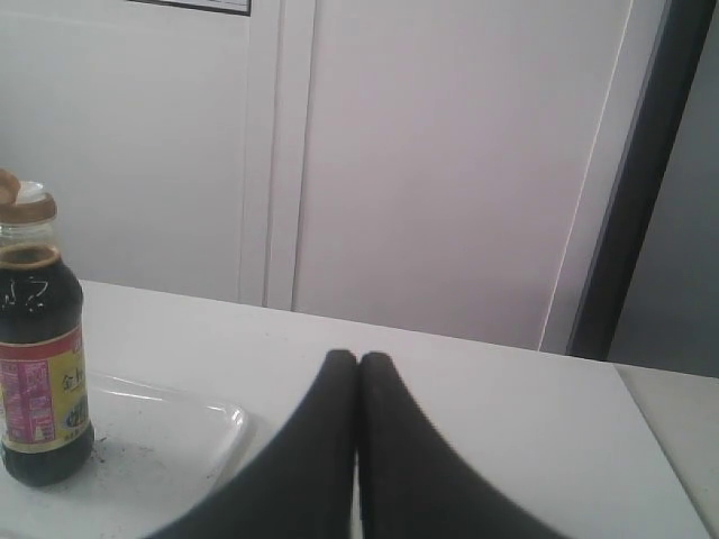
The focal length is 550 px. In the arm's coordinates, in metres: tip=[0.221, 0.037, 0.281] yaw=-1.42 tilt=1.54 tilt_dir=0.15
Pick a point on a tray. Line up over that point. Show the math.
Tray: pixel (170, 431)
Going straight down, the gripper lands: below the picture
Error right in the picture ~ -0.150 m
Error up in the picture ~ 0.311 m
Picture right, in the arm's axes = (cos(yaw), sin(yaw)) = (cos(-1.42), sin(-1.42)) = (0.150, -0.989)
Picture up, in the arm's axes = (-sin(yaw), cos(yaw)) = (0.989, 0.150)
Move = error right * picture right + error up * picture up = -0.150 * (0.150, -0.989) + 0.311 * (0.989, 0.150) = (0.285, 0.195) m
Goal = tip + move = (0.221, 0.037) + (0.285, 0.195) = (0.506, 0.232) m
Length of the move = sqrt(0.285**2 + 0.195**2) = 0.345 m
Lined up before the move (within 0.02 m)? 0.345 >= 0.02, so no
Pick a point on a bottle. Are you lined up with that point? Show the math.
Bottle: pixel (42, 359)
Going straight down, the gripper lands: below the picture
Error right in the picture ~ -0.212 m
Error up in the picture ~ 0.243 m
Picture right, in the arm's axes = (cos(yaw), sin(yaw)) = (cos(-1.42), sin(-1.42)) = (0.150, -0.989)
Picture up, in the arm's axes = (-sin(yaw), cos(yaw)) = (0.989, 0.150)
Move = error right * picture right + error up * picture up = -0.212 * (0.150, -0.989) + 0.243 * (0.989, 0.150) = (0.209, 0.246) m
Goal = tip + move = (0.221, 0.037) + (0.209, 0.246) = (0.430, 0.283) m
Length of the move = sqrt(0.209**2 + 0.246**2) = 0.323 m
Lined up (within 0.02 m)? 0.323 >= 0.02, so no
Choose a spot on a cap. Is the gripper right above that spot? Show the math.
Cap: pixel (25, 204)
Going straight down, the gripper lands: below the picture
Error right in the picture ~ -0.214 m
Error up in the picture ~ 0.257 m
Picture right, in the arm's axes = (cos(yaw), sin(yaw)) = (cos(-1.42), sin(-1.42)) = (0.150, -0.989)
Picture up, in the arm's axes = (-sin(yaw), cos(yaw)) = (0.989, 0.150)
Move = error right * picture right + error up * picture up = -0.214 * (0.150, -0.989) + 0.257 * (0.989, 0.150) = (0.222, 0.250) m
Goal = tip + move = (0.221, 0.037) + (0.222, 0.250) = (0.443, 0.287) m
Length of the move = sqrt(0.222**2 + 0.250**2) = 0.334 m
Lined up (within 0.02 m)? 0.334 >= 0.02, so no
